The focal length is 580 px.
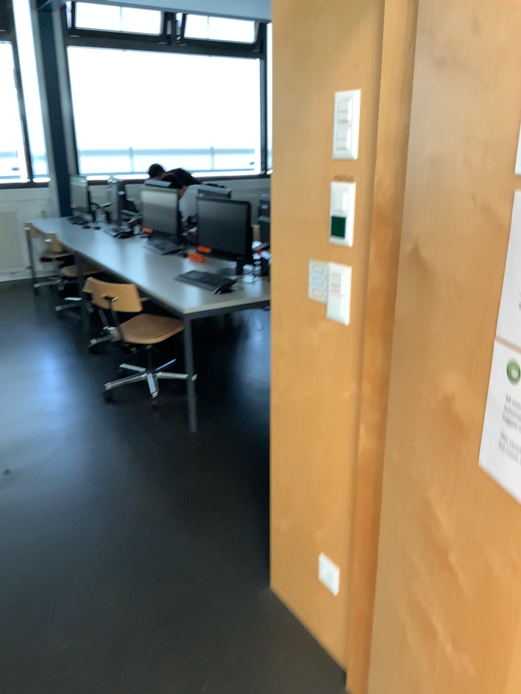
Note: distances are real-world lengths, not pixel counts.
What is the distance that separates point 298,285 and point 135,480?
1.66 meters

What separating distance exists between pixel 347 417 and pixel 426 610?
515 millimetres

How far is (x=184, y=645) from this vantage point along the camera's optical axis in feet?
6.16

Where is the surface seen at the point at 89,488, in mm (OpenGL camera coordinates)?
(-806, -706, -2756)

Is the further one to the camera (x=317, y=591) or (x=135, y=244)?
(x=135, y=244)

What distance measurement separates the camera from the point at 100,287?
11.4 feet

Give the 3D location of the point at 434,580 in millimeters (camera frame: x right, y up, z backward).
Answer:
(319, -440, -1060)

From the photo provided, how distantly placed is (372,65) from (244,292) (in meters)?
2.19

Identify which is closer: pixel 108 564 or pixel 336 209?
pixel 336 209

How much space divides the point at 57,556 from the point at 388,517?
1.59 metres

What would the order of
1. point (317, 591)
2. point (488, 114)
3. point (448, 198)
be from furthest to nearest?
point (317, 591), point (448, 198), point (488, 114)

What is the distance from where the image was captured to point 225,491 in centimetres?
275

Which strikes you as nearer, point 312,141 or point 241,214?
point 312,141

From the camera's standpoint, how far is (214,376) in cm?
414

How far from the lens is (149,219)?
485cm

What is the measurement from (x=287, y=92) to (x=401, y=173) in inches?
19.5

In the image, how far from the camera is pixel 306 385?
162 centimetres

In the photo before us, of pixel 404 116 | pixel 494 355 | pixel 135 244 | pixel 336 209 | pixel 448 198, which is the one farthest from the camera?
pixel 135 244

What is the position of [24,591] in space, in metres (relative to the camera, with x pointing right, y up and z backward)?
(-0.86, -0.92, -2.12)

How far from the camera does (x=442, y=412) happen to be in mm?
1026

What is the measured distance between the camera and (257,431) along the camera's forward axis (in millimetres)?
3332

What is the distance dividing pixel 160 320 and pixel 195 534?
1567 millimetres

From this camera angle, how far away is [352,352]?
1441 millimetres
